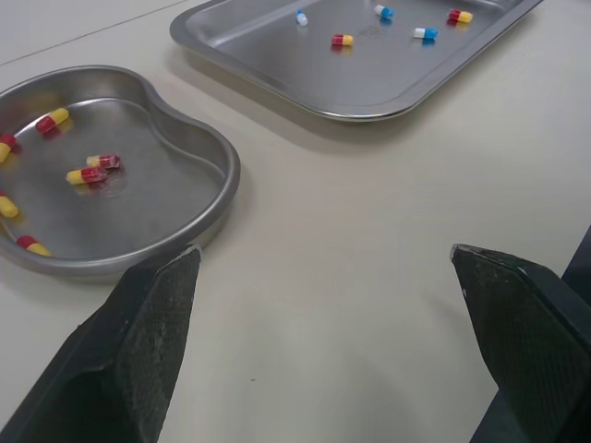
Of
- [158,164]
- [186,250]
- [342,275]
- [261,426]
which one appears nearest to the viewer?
[186,250]

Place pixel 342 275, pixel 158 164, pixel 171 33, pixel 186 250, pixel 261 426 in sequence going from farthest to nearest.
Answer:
pixel 171 33 → pixel 158 164 → pixel 342 275 → pixel 261 426 → pixel 186 250

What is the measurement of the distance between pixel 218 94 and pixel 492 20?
0.872 ft

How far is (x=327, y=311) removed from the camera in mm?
156

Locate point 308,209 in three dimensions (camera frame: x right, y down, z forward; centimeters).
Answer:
(0.6, -0.6, 19.0)

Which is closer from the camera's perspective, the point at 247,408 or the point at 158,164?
the point at 247,408

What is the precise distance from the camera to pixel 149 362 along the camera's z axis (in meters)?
0.066

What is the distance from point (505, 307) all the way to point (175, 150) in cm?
19.0

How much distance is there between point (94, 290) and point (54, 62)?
238mm

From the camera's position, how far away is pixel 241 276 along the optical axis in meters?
0.166

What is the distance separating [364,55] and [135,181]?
8.05 inches

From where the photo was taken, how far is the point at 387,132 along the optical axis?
0.752 feet

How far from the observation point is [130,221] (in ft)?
0.602

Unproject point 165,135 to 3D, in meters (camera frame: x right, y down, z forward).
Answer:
(-0.080, -0.052, 0.218)

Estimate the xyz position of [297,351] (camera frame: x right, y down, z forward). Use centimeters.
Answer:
(0.0, 5.2, 14.5)

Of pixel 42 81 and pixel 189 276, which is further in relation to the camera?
pixel 42 81

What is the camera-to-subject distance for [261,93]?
256 mm

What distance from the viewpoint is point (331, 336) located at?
5.85 inches

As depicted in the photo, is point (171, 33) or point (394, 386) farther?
point (171, 33)

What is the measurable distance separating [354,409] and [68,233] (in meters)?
0.157

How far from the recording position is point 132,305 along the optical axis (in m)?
0.064

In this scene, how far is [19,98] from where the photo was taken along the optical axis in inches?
9.00
